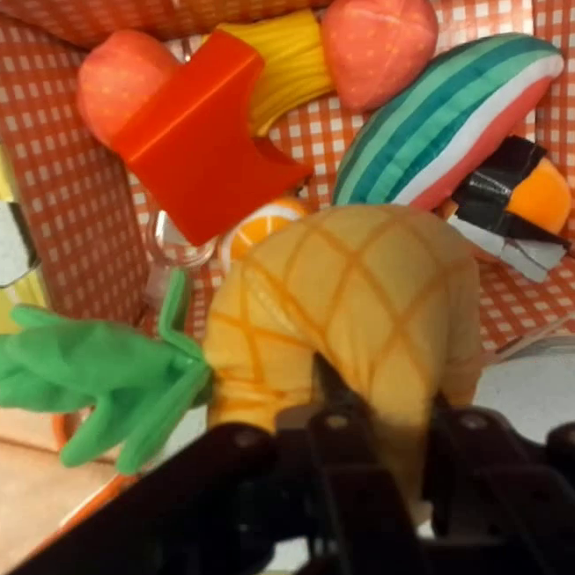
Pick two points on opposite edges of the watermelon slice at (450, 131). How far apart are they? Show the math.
Real span ≈ 4.2 cm
Edges: (407, 88), (481, 162)
Span in pixels = √((481 - 407)² + (162 - 88)²) = 105 px
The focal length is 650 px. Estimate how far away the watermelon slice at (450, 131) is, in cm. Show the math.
Depth = focal length · real span / span in pixels = 650 · 4.2 / 105 = 26.0 cm
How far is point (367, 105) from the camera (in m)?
0.28
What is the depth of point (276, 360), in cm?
16.4
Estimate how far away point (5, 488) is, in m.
0.39
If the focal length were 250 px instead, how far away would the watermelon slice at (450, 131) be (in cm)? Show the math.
Depth = focal length · real span / span in pixels = 250 · 4.2 / 105 = 10.0 cm
